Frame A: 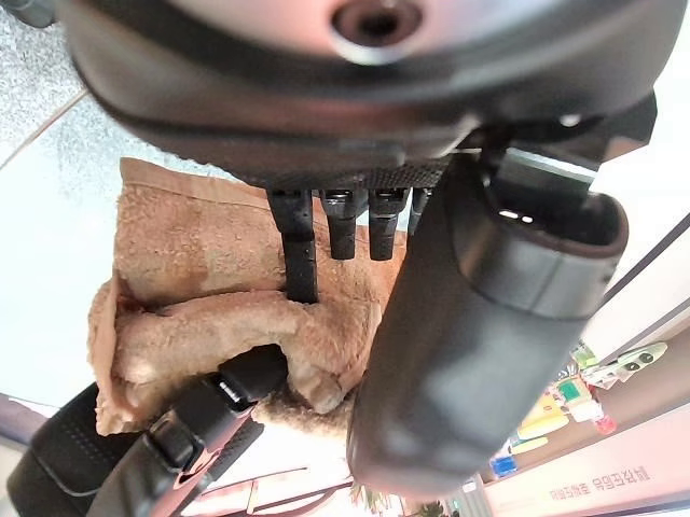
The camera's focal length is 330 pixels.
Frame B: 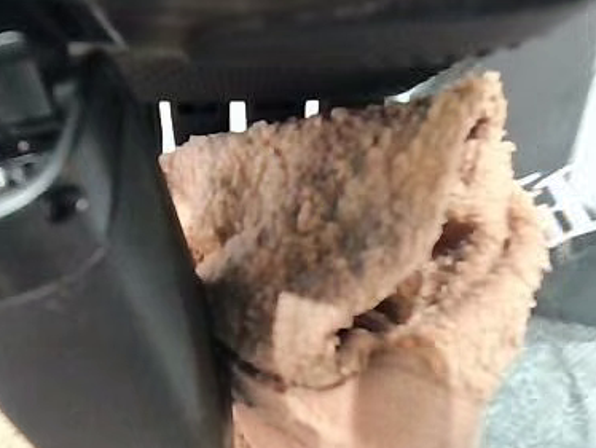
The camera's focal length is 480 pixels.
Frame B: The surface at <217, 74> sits 7.1 cm from the camera.
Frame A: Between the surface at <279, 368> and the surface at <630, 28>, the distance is 14.7 cm.
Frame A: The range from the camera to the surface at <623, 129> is 5.3 cm.
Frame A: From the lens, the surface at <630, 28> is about 4.0 cm away.
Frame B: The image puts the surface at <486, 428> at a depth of 15.0 cm.
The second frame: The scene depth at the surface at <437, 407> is 9.3 cm.
